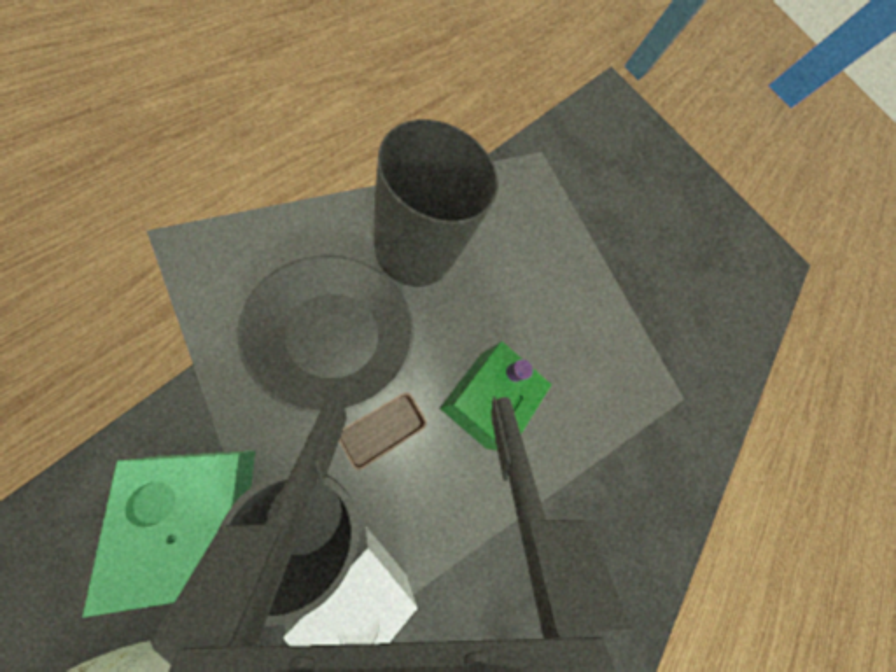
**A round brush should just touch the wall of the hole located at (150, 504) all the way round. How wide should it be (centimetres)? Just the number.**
2.7

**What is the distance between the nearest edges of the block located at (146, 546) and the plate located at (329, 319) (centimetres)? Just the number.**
4.2

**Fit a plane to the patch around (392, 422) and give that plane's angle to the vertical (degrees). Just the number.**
90

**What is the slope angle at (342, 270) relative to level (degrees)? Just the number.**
32

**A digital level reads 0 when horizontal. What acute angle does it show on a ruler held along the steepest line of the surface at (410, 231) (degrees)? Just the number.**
90

